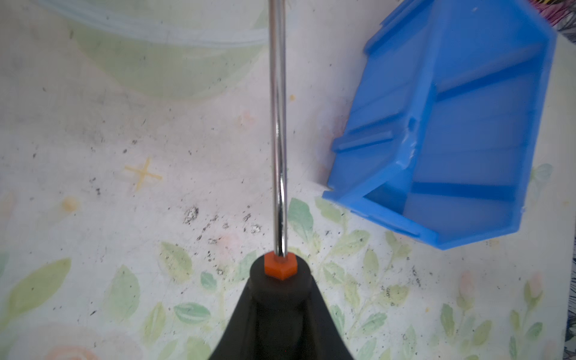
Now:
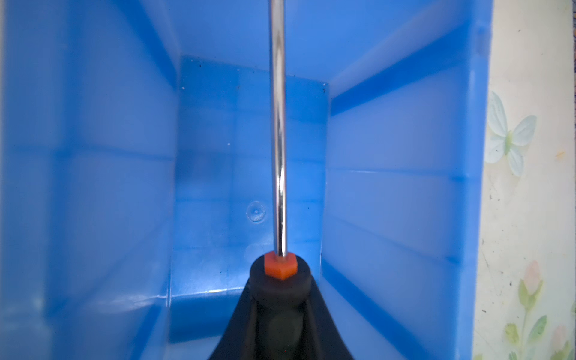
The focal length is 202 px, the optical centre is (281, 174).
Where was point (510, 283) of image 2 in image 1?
[520, 279]
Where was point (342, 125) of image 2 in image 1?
[450, 103]
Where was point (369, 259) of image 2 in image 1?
[464, 164]
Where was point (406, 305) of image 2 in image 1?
[492, 172]
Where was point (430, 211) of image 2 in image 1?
[514, 126]
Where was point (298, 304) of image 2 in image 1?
on the gripper
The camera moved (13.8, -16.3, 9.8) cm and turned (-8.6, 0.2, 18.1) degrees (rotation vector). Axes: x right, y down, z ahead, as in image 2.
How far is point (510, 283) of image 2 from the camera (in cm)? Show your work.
In image 1: (520, 279)
Lens distortion: small, but non-square pixels can throw off triangulation
Estimated depth ≈ 27.9 cm
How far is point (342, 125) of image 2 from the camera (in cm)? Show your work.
In image 1: (450, 103)
Lens distortion: small
Without the rotation = (450, 103) rotated by (8.6, -0.2, -18.1) degrees = (426, 12)
Disparity in y = 12 − 125 = -113 px
Pixels from centre = 12 − 174 = -162 px
Depth = (focal length × move down − pixels from centre × move ahead) / disparity = (202 × (-16.3) − (-162) × 9.8) / (-113) = (-3292.6 − (-1587.6)) / (-113) = -1705 / (-113) = 15.1 cm
